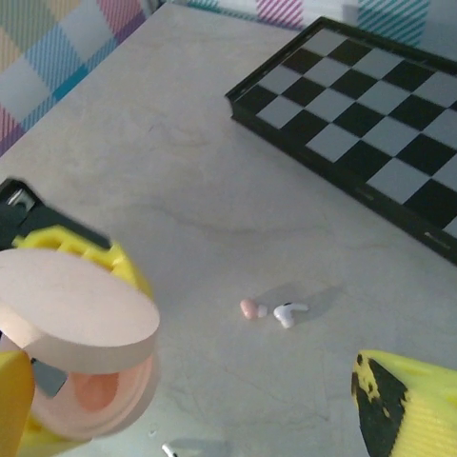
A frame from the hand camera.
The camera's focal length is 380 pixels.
Q: Nudge the raised lid near (67, 309) a little rightward in the picture: are the pink earbud near (249, 308) and the raised lid near (67, 309) then further apart or closer together?
A: closer together
Q: If the raised lid near (67, 309) were exchanged with the pink earbud near (249, 308), would the raised lid near (67, 309) have to travel rightward in the camera's view?
A: yes
Q: Is nudging the white earbud near (285, 312) to the left in the camera frame the way to close the gap between it and the gripper?
A: yes
